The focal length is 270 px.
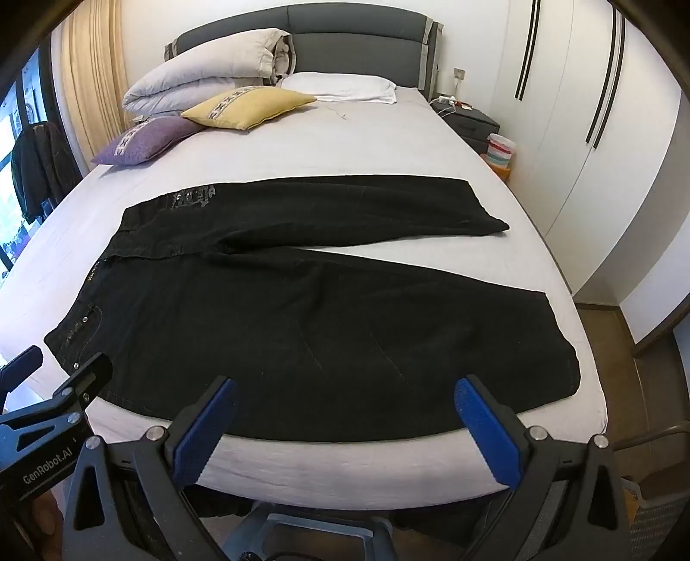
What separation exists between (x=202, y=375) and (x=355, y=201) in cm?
38.7

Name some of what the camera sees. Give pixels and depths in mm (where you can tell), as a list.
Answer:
- folded white duvet [207, 73]
- white pillow [345, 86]: 1296 mm
- bed [345, 143]: 724 mm
- purple cushion [146, 140]: 649 mm
- yellow cushion [250, 108]: 799 mm

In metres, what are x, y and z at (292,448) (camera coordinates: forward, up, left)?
(0.241, -0.151, 0.050)

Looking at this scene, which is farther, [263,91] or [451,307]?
[263,91]

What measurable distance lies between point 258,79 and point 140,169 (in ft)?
3.536

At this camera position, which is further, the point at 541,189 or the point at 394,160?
the point at 541,189

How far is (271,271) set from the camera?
373 mm

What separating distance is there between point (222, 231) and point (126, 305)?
21.0cm

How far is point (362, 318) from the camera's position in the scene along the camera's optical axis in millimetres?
330

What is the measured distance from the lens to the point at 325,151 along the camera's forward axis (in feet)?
2.218

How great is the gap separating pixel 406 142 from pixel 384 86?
1.096 m

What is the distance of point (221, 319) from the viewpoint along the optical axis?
325mm

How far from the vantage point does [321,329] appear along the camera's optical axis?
0.322 meters

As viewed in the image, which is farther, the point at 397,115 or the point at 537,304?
the point at 397,115

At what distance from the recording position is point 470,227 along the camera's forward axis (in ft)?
1.506

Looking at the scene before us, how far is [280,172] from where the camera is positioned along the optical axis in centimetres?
58.6

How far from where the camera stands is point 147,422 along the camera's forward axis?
239 millimetres

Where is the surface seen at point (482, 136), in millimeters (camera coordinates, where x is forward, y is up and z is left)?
(1683, 1384, -1186)
